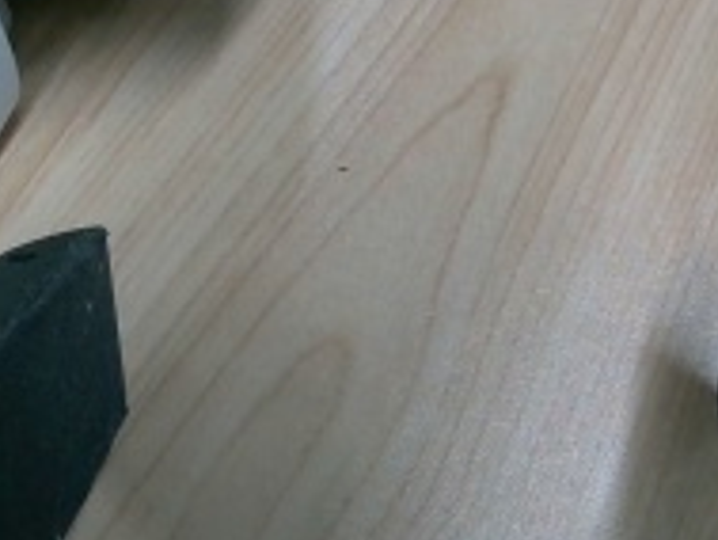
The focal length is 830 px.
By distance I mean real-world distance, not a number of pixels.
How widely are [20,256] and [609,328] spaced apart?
0.071 meters

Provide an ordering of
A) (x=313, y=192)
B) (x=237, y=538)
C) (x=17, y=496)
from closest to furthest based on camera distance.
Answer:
1. (x=17, y=496)
2. (x=237, y=538)
3. (x=313, y=192)

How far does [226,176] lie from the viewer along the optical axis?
11.8 cm

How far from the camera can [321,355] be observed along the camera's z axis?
10.5 cm

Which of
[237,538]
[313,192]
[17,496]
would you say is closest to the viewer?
[17,496]

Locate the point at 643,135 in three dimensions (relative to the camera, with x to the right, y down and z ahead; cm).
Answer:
(4.2, -2.0, 12.1)

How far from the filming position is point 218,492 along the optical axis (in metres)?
0.097

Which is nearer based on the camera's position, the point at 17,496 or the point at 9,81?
the point at 17,496

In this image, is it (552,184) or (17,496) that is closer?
(17,496)

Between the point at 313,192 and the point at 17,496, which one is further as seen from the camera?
the point at 313,192

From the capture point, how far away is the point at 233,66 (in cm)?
12.6

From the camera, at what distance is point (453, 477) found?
98mm

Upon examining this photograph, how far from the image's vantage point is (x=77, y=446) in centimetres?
8.2

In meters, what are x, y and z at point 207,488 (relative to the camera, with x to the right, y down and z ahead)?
(-0.018, 0.026, 0.097)

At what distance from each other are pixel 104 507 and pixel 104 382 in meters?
0.018

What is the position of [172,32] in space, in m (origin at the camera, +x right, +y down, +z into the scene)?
(-0.029, -0.037, 0.129)

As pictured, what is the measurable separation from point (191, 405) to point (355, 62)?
0.058 metres

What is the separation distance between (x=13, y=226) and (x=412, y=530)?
6.7cm

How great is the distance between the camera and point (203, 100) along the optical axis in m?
0.123

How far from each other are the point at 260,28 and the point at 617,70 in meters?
0.055

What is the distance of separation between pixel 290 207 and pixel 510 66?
4.1 cm

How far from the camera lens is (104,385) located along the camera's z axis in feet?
0.291

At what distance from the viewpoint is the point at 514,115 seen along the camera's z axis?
0.402 ft
